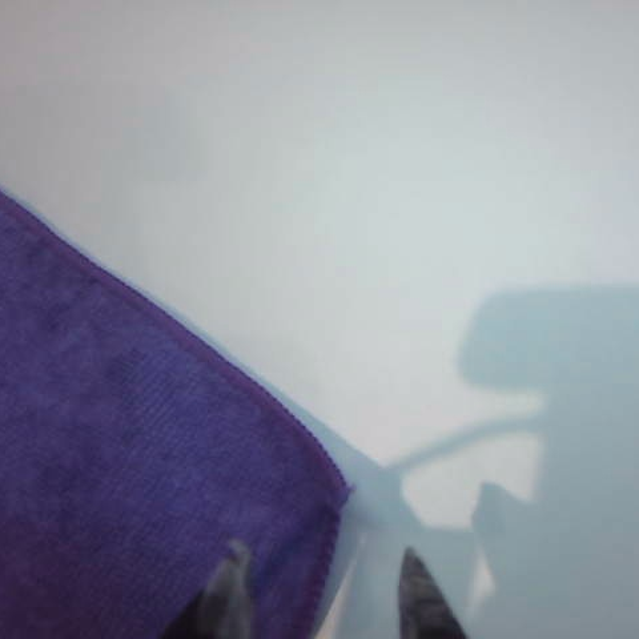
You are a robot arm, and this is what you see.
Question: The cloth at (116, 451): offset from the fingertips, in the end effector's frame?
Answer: left by 6.4 cm, down by 3.3 cm and forward by 5.5 cm

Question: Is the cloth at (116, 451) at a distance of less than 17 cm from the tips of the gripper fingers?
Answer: yes

